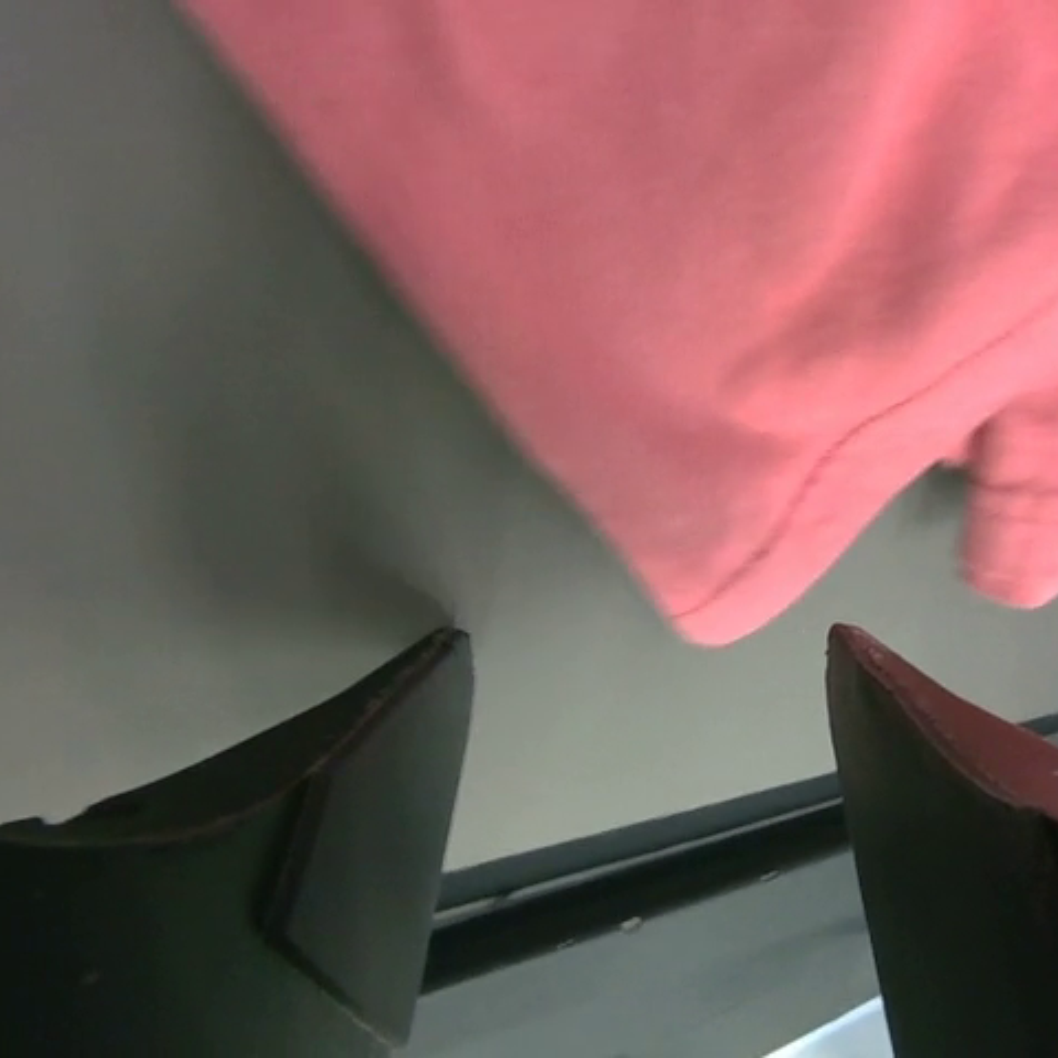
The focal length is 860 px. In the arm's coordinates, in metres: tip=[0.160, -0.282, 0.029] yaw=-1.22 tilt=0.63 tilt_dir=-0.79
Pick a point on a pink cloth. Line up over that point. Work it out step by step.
Pink cloth: pixel (752, 254)
Where the gripper would land: (592, 586)
Gap right in the picture ≈ 0.026 m
Gap up in the picture ≈ 0.060 m
Picture right, in the arm's axes = (cos(yaw), sin(yaw)) = (cos(-1.22), sin(-1.22)) = (0.344, -0.939)
Picture up, in the arm's axes = (-sin(yaw), cos(yaw)) = (0.939, 0.344)
Move = gap right × picture right + gap up × picture up = 0.026 × (0.344, -0.939) + 0.060 × (0.939, 0.344) = (0.065, -0.004) m
Target = tip + move = (0.160, -0.282) + (0.065, -0.004) = (0.225, -0.286) m
Distance to move = √(0.065² + (-0.004)²) = 0.065 m
Lined up already (within 0.02 m)? 0.065 ≥ 0.02, so no
